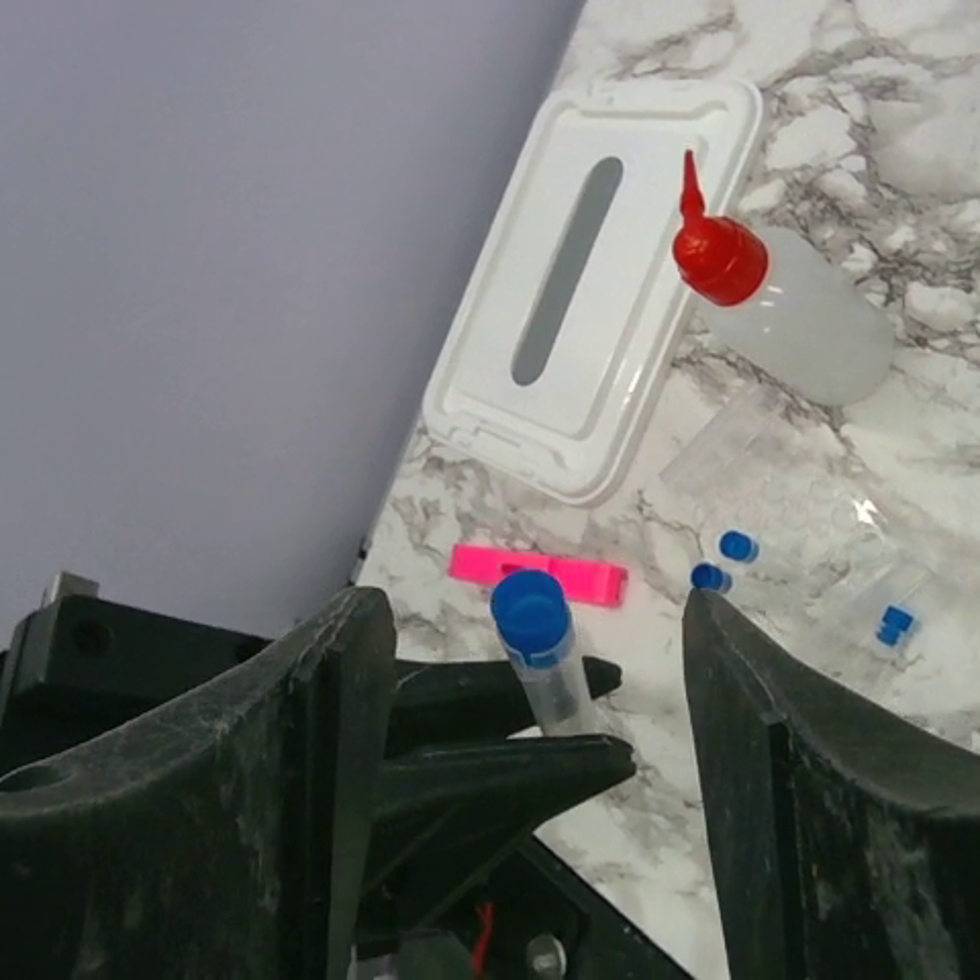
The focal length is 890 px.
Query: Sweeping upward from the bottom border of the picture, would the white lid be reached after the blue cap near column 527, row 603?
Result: yes
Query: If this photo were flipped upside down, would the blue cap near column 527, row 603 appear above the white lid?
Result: yes
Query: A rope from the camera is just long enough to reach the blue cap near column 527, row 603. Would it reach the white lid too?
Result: no
